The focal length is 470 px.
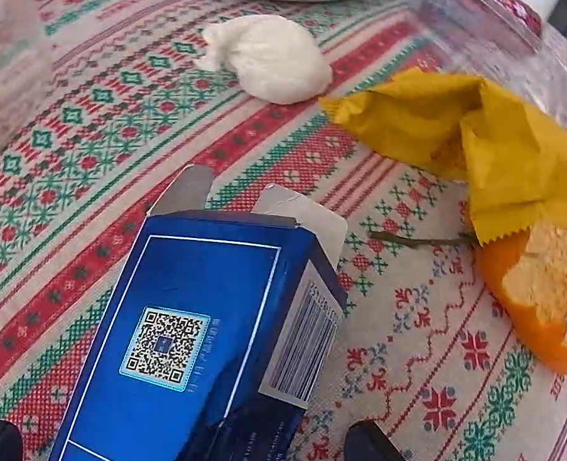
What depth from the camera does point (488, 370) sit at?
5.10 inches

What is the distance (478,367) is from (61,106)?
0.212m

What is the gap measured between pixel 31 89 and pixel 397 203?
0.184 m

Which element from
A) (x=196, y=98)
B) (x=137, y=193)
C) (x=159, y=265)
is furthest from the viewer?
(x=196, y=98)

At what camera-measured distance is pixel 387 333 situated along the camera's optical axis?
12.9cm

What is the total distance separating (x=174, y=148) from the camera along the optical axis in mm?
152

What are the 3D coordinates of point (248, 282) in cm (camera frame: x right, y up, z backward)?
(-0.8, -1.1, -8.2)

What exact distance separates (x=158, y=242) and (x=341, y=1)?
233 millimetres

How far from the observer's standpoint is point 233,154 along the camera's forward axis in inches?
6.09

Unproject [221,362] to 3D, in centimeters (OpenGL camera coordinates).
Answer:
(-1.2, -2.6, -7.3)

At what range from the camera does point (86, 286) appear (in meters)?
0.118

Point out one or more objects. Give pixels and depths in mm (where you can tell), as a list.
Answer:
- yellow wrapper (480, 140): 119 mm
- white crumpled wad (274, 56): 149 mm
- orange peel (537, 291)
- torn blue carton (172, 342): 78 mm

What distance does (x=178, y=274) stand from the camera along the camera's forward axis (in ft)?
0.287

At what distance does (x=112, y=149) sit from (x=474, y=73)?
230 mm

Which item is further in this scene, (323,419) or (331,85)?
(331,85)

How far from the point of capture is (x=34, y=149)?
14.4 centimetres

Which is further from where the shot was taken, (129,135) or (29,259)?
(129,135)

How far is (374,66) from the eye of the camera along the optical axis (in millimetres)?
202
